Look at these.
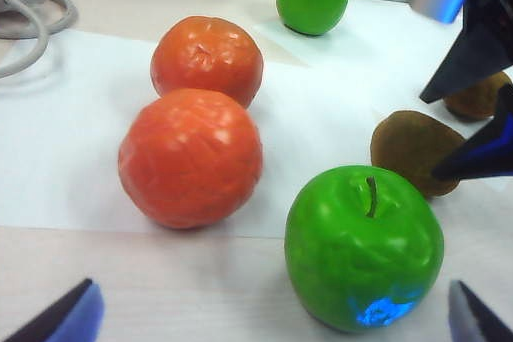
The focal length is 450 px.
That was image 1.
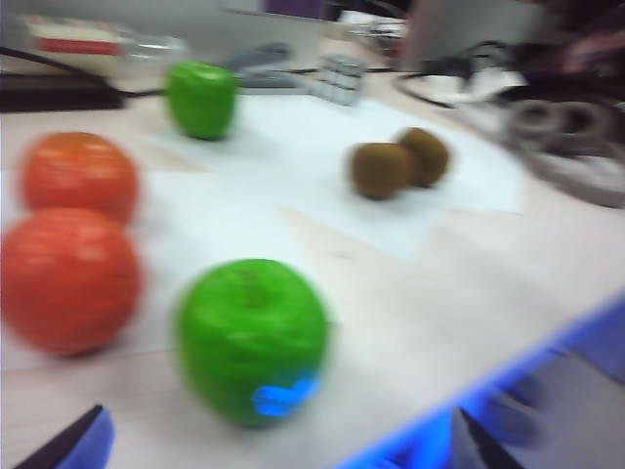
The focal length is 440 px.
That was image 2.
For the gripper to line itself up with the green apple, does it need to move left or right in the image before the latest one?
right
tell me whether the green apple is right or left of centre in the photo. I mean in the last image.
left
